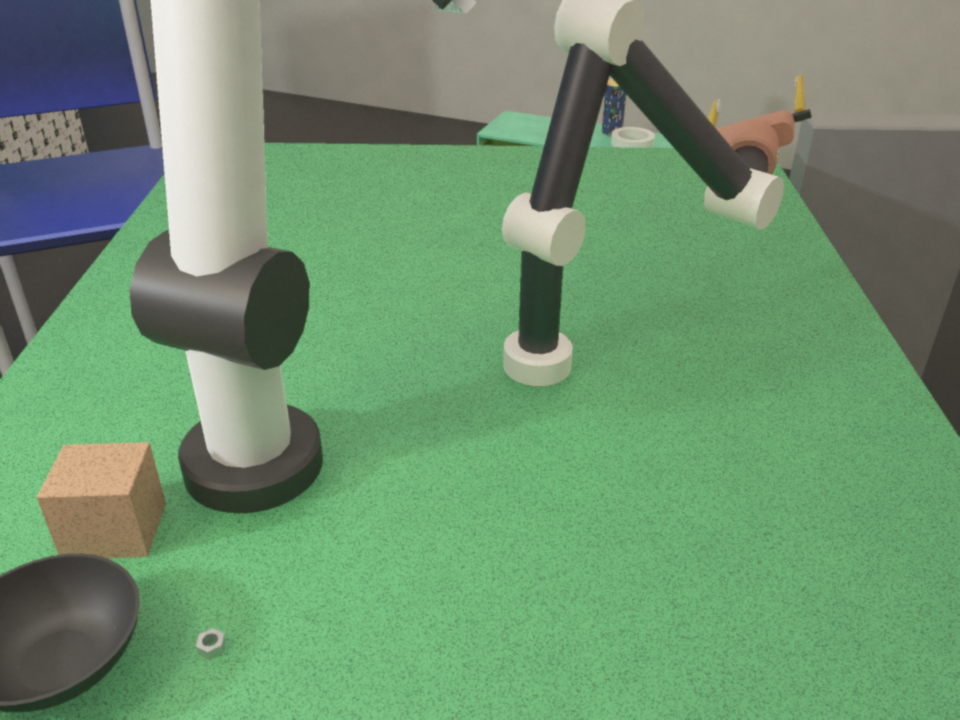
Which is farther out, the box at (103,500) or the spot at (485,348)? The spot at (485,348).
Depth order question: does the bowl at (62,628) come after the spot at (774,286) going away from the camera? No.
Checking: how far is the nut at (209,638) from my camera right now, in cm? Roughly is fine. 69 centimeters.
